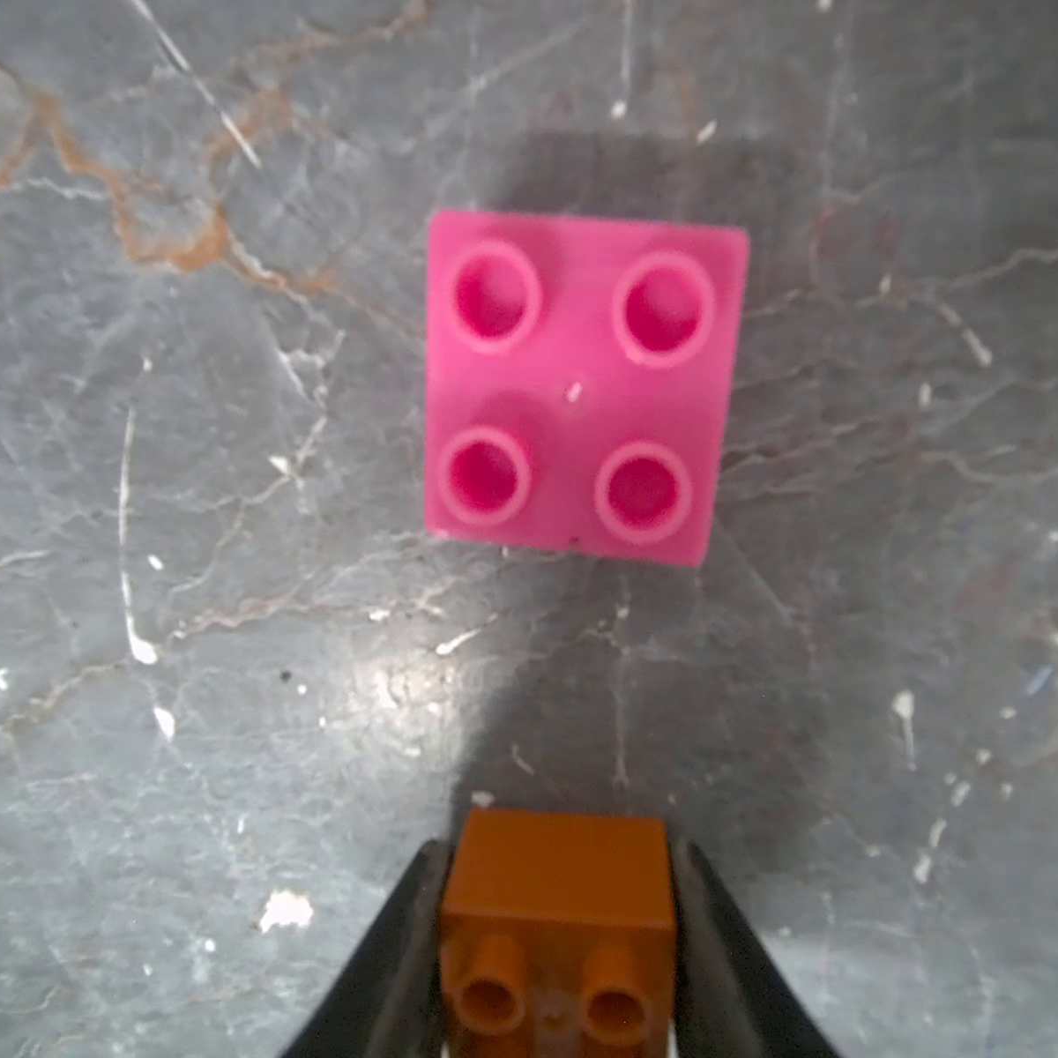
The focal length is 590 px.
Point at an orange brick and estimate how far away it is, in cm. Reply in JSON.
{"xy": [558, 890], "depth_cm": 8.0}
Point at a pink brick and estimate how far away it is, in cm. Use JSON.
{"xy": [582, 317], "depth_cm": 6.1}
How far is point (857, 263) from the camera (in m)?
0.073
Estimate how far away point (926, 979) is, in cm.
9.7
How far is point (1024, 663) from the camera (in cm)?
8.3
